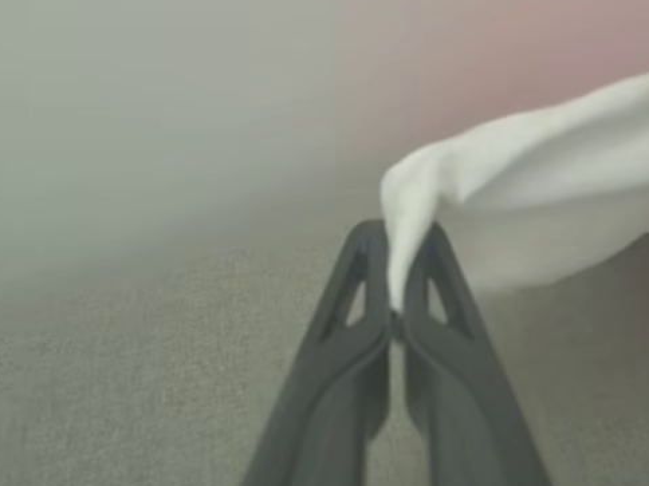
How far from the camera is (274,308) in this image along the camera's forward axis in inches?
11.94

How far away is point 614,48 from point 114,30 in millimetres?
298

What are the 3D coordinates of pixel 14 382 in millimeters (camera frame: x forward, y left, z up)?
(318, 137, -61)

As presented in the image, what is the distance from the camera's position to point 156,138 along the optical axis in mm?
415

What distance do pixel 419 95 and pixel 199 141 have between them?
0.455 feet

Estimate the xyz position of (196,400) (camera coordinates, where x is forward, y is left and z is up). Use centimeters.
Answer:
(27.3, 4.9, -6.2)

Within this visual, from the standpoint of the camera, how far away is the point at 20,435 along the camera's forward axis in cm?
28.6

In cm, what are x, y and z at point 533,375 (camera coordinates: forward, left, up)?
(23.5, -7.6, -4.8)

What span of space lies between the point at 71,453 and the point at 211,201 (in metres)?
0.202

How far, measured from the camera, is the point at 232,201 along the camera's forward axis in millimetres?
440

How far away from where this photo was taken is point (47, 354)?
32.9 cm

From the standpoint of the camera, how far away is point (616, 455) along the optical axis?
20.2 centimetres

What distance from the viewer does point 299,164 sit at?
43.0cm

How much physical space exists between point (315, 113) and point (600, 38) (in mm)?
184

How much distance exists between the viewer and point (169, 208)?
0.440 meters

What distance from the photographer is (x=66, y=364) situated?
0.317 meters
